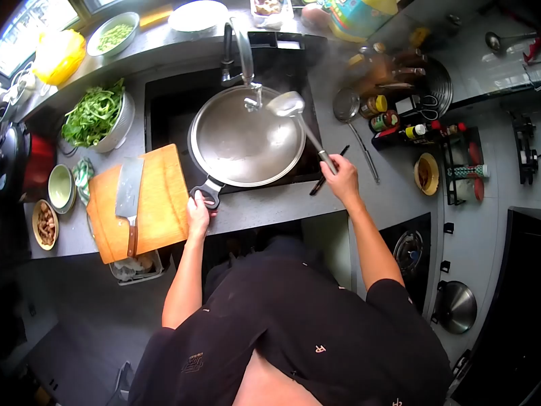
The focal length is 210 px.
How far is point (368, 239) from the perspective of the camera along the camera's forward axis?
0.42 metres

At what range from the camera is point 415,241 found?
0.78 m

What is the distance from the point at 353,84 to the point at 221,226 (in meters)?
0.68

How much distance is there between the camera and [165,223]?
23.37 inches

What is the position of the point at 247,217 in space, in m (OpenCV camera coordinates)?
(-0.074, 0.044, 0.657)

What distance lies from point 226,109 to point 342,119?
416 mm

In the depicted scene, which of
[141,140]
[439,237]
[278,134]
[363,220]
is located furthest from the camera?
[439,237]

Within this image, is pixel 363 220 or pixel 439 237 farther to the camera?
pixel 439 237

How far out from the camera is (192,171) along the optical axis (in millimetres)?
822

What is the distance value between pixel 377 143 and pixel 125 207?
0.96 metres

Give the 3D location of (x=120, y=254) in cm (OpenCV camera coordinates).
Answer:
(-50.6, 17.1, 55.2)

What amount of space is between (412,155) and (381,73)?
1.468 feet

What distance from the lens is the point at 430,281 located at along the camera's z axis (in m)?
0.89

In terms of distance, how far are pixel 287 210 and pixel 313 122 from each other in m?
0.35

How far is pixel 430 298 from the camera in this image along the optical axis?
35.47 inches

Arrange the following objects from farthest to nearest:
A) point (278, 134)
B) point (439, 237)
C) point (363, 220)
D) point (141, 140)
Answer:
point (439, 237) → point (278, 134) → point (141, 140) → point (363, 220)

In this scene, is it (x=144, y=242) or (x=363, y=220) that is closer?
(x=363, y=220)

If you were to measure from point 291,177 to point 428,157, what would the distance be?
2.400 feet

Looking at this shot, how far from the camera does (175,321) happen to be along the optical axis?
347 millimetres

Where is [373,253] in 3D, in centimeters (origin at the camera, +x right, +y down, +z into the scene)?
(22.6, 11.0, 40.8)

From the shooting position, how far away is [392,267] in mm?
387

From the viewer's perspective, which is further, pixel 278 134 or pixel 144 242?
pixel 278 134

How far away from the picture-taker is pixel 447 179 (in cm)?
71.2
